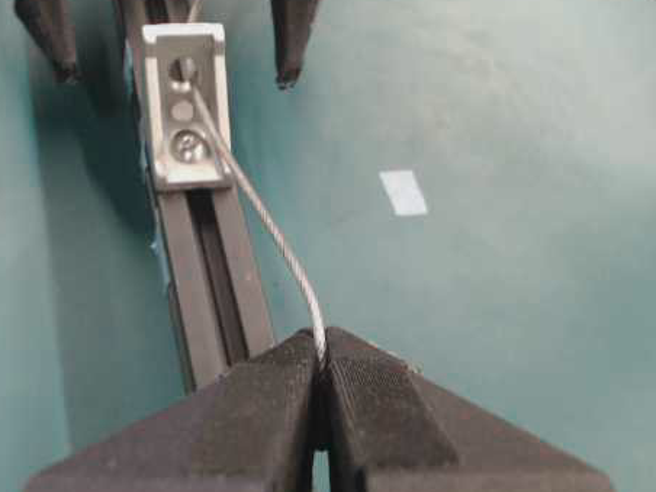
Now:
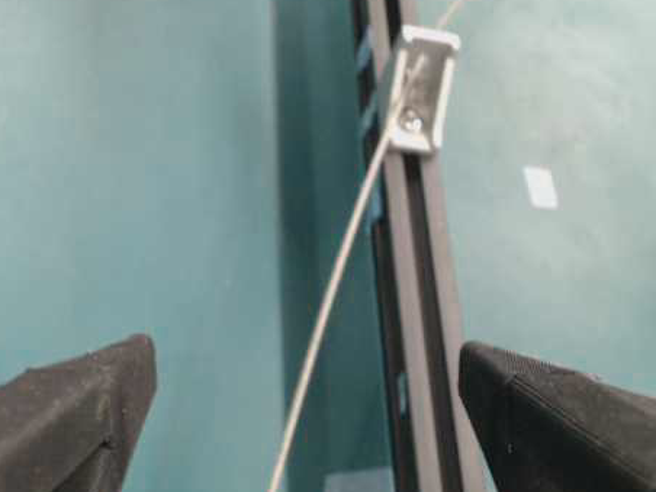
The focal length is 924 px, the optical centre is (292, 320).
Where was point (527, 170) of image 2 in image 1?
[383, 174]
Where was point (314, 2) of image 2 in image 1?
[87, 26]
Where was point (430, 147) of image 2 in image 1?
[220, 176]
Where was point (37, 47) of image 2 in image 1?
out of view
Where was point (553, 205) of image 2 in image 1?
[423, 210]
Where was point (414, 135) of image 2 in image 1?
[196, 165]
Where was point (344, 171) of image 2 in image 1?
[143, 227]
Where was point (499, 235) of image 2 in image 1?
[358, 265]
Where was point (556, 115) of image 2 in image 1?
[411, 99]
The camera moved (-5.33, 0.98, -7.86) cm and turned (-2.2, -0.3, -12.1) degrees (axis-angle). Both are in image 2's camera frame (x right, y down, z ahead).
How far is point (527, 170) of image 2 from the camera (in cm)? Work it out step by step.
Match in image 1: (383, 174)
Lens distortion: small
Corrected for the turn = (383, 174) rotated by (2.2, 0.3, 12.1) degrees = (421, 161)
Disparity in x = 421 - 527 = -106 px
Pixels from centre = 421 - 292 = 129 px
Depth = (focal length · move right - pixels from centre · move ahead) / disparity = (924 · (-5.33) - 129 · (-7.86)) / (-106) = (-4924.92 - (-1013.94)) / (-106) = -3910.98 / (-106) = 36.9 cm
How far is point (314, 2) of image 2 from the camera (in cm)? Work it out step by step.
Match in image 1: (87, 26)
Lens distortion: small
Corrected for the turn = (87, 26) rotated by (2.2, 0.3, 12.1) degrees = (160, -50)
Disparity in x = 160 - 314 = -154 px
Pixels from centre = 160 - 292 = -132 px
Depth = (focal length · move right - pixels from centre · move ahead) / disparity = (924 · (-5.33) - (-132) · (-7.86)) / (-154) = (-4924.92 - 1037.52) / (-154) = -5962.44 / (-154) = 38.7 cm
